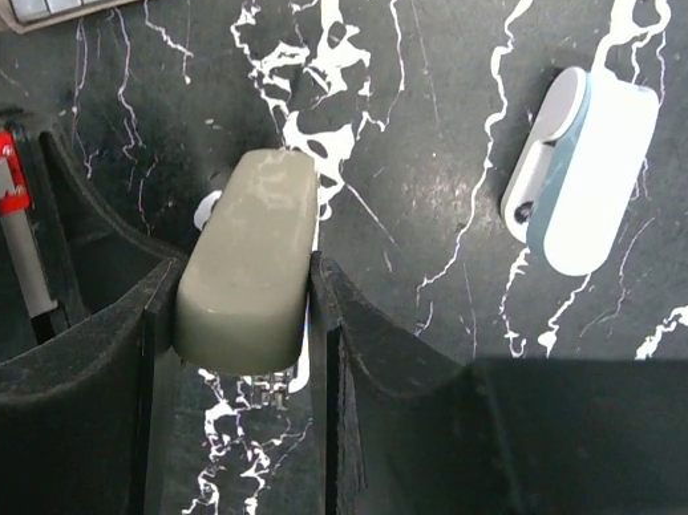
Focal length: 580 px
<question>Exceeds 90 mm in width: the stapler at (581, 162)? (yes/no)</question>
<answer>No.</answer>
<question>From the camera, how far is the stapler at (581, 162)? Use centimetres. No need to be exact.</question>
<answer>18</answer>
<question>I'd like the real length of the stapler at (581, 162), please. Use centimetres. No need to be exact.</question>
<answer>6</answer>
